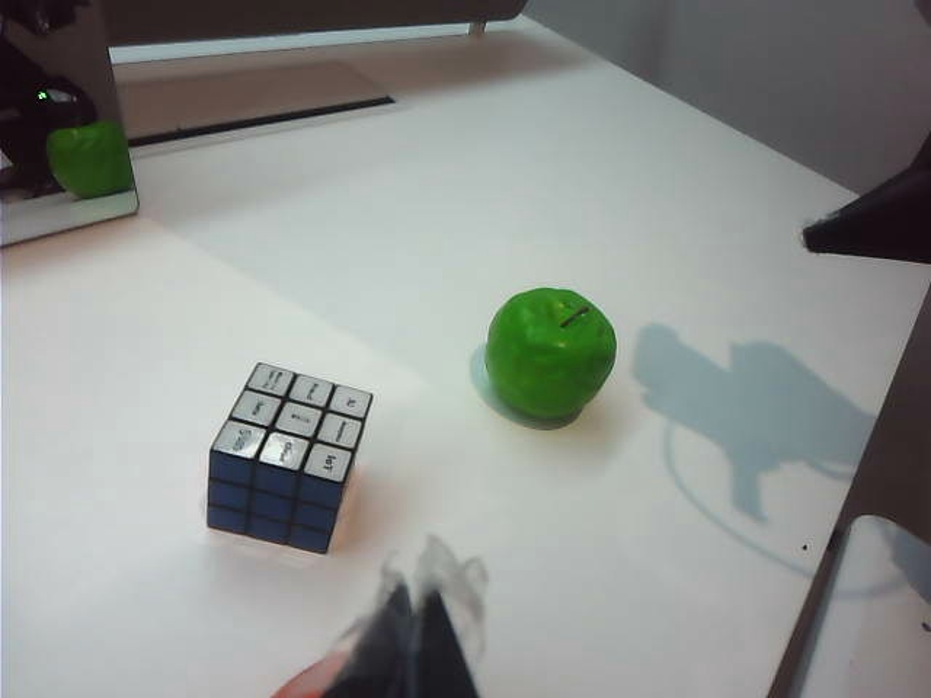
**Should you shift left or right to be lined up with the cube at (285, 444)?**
left

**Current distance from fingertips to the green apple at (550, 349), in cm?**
29.1 cm

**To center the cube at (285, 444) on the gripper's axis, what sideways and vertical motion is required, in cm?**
7.4 cm to the left, then 9.3 cm down

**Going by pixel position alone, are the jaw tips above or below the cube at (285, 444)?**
below

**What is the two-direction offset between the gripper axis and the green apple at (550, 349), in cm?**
4.8 cm to the right, then 10.4 cm down

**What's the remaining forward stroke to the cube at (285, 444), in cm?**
16.2 cm

